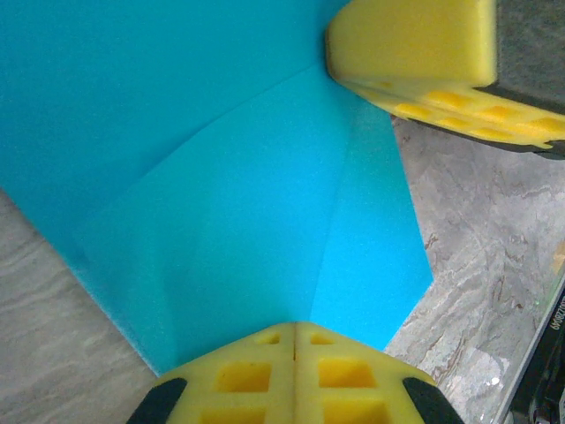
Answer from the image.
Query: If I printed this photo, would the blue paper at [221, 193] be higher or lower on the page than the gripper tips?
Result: Higher
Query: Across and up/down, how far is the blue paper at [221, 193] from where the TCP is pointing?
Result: Left by 1.6cm, then up by 4.2cm
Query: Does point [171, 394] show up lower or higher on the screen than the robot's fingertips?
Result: Lower
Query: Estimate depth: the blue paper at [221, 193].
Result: Roughly 7.7cm
